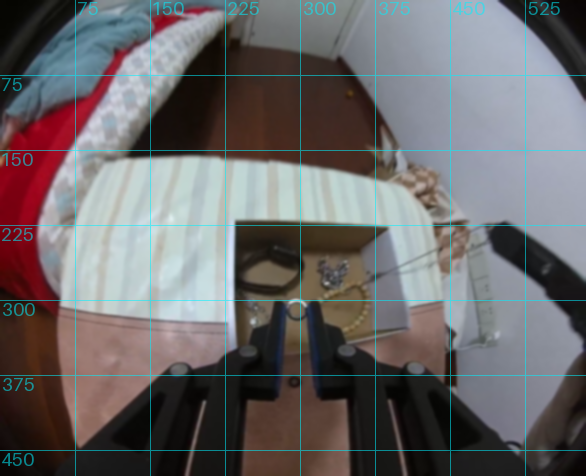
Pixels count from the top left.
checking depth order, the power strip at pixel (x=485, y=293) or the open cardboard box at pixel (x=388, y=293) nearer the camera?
The open cardboard box
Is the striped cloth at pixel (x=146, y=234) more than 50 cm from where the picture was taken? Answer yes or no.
No
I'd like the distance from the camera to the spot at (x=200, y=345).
Around 21.0 cm
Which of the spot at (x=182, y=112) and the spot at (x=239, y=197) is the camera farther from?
The spot at (x=182, y=112)
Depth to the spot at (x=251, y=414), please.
Around 19.4 cm
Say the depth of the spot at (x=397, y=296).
Around 22.7 cm
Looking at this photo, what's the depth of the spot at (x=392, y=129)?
Around 111.6 cm
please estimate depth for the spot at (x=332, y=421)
Around 21.0 cm
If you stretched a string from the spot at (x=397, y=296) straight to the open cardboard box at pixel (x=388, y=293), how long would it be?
Around 1.7 cm
